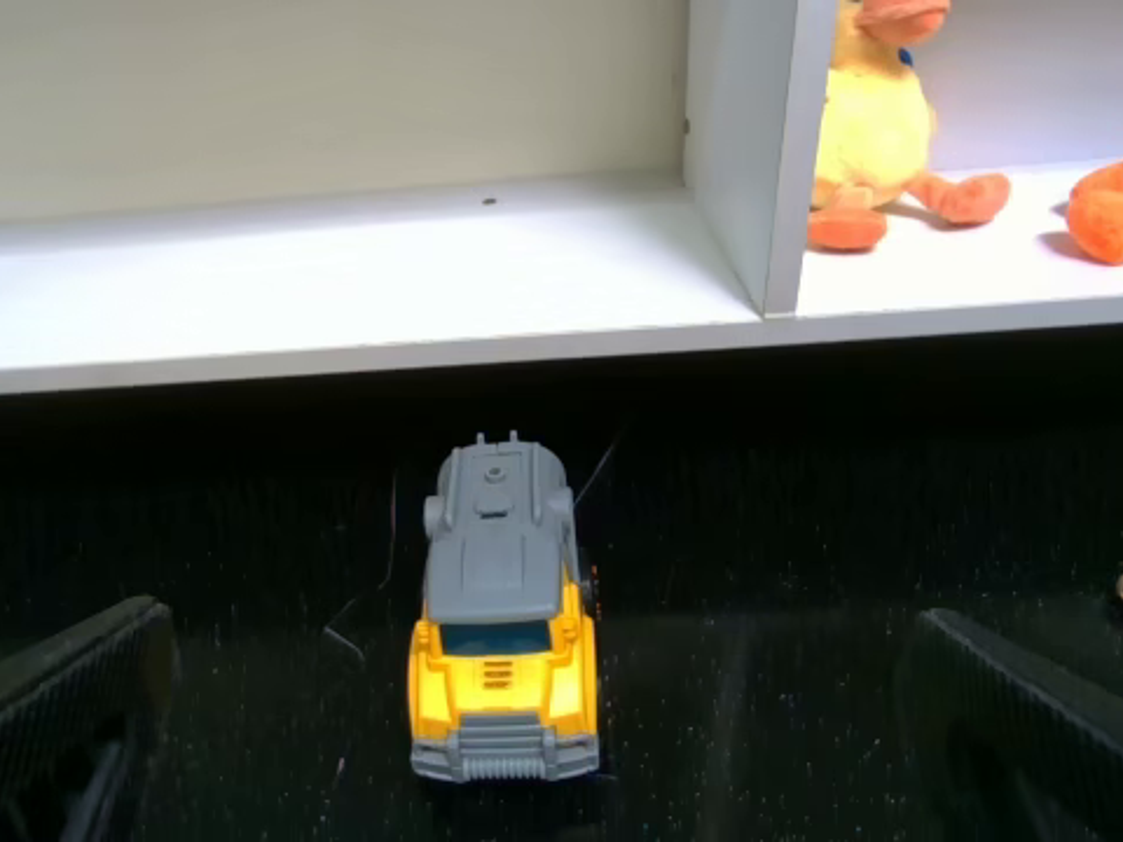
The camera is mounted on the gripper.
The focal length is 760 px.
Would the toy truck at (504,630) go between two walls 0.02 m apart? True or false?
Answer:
false
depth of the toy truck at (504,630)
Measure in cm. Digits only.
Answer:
21.7
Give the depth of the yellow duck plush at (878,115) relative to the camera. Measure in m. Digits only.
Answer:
0.329
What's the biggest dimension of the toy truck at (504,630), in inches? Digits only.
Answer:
4.3
